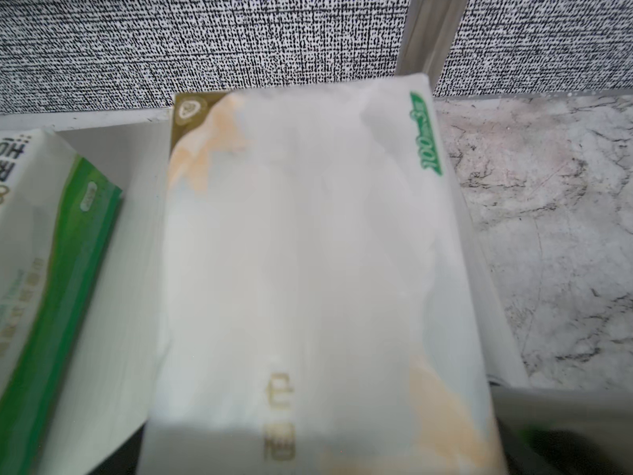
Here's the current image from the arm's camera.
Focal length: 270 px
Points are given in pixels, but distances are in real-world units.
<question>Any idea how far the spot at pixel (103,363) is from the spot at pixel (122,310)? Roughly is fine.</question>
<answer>approximately 2 centimeters</answer>
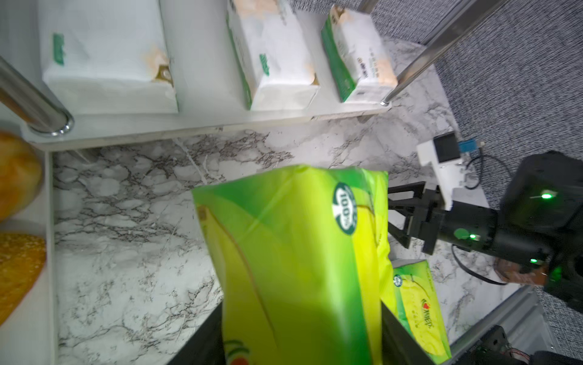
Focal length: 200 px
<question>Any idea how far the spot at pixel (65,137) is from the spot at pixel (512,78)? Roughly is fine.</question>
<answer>approximately 86 centimeters</answer>
